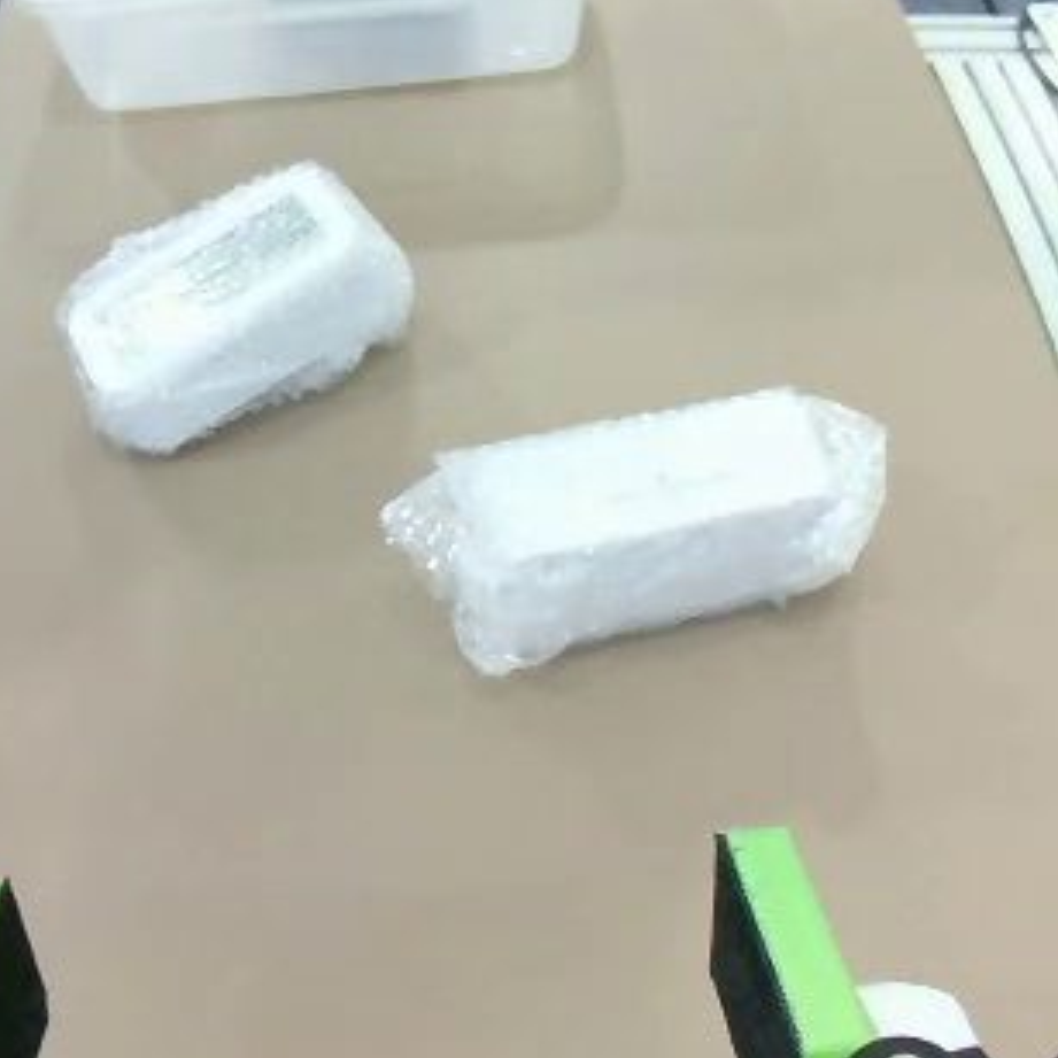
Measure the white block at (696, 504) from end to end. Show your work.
Real size ≈ 17.0 cm
Edges: (431, 574), (885, 455)
Size in the image = sqrt((885 - 431)^2 + (574 - 455)^2) = 469 px
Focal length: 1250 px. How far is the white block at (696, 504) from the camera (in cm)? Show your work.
Depth = focal length * real size / size in the image = 1250 * 17.0 / 469 = 45.3 cm
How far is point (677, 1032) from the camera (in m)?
0.41
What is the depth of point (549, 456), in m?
0.45
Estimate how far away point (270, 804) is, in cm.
48.0
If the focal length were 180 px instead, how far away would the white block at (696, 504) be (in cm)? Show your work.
Depth = focal length * real size / size in the image = 180 * 17.0 / 469 = 6.5 cm
